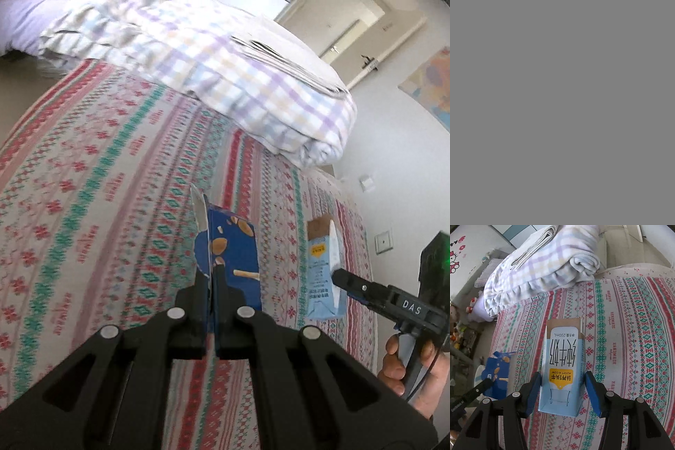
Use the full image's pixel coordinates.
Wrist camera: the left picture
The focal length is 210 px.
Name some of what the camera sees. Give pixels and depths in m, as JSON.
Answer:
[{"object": "light blue milk carton", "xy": [320, 273], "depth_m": 0.216}, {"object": "patterned bedspread", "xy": [79, 207], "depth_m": 0.173}, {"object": "folded checked blanket", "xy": [218, 69], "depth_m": 0.265}, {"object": "dark blue snack box", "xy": [236, 256], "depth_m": 0.157}]

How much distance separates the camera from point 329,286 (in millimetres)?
201

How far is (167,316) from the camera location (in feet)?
0.254

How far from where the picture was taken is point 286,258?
0.305 metres

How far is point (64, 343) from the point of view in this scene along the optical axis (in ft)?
0.391

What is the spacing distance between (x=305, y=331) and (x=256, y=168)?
12.47 inches

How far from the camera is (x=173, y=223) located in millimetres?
227

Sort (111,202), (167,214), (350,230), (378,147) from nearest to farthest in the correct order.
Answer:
1. (111,202)
2. (167,214)
3. (350,230)
4. (378,147)

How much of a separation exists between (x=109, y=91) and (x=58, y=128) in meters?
0.111

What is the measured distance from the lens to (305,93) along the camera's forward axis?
0.293 metres

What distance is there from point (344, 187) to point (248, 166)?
1.276 ft

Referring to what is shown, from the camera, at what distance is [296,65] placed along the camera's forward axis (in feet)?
0.863

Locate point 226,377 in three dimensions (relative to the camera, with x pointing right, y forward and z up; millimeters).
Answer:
(5, 185, -163)

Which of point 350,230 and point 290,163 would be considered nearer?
point 290,163

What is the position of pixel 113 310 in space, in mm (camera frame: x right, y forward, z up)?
(-96, 158, -77)

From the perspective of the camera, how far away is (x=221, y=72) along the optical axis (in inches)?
10.52

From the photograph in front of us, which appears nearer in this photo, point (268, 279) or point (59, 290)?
point (59, 290)

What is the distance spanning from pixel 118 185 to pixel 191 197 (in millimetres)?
88
